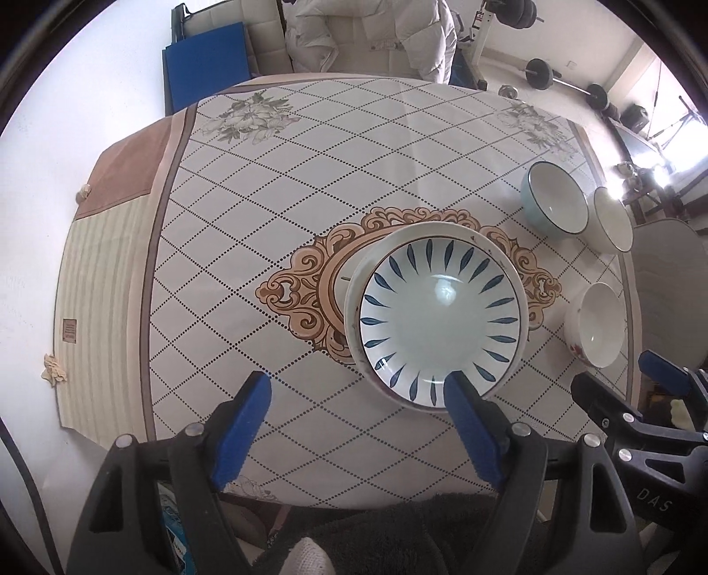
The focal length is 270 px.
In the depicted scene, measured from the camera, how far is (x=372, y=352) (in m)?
0.276

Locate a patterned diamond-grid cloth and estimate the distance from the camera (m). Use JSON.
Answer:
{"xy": [309, 176], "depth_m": 0.357}

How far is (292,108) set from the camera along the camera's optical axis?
1.256 feet

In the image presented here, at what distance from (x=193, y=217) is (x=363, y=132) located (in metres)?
0.299

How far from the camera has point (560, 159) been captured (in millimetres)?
363

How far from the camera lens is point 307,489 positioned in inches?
11.32

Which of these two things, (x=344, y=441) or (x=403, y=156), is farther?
(x=403, y=156)

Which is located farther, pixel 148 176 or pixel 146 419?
pixel 148 176

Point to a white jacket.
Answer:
(367,35)

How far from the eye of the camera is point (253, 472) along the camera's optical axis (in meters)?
0.292

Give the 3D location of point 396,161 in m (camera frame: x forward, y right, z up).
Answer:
(0.358, 0.059, 0.204)

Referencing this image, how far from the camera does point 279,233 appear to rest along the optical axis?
1.130ft

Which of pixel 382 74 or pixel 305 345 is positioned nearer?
pixel 305 345

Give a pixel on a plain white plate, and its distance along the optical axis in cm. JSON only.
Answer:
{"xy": [354, 283], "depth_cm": 28.4}

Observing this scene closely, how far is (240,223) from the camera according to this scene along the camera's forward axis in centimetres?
34.9

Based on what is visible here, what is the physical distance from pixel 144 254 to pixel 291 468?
0.401m

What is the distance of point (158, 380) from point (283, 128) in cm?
44.7

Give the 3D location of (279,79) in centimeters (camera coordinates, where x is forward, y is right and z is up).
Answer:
(40.0, -15.7, 45.0)

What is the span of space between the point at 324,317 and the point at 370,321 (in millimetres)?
66

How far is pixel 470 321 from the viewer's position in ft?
0.971
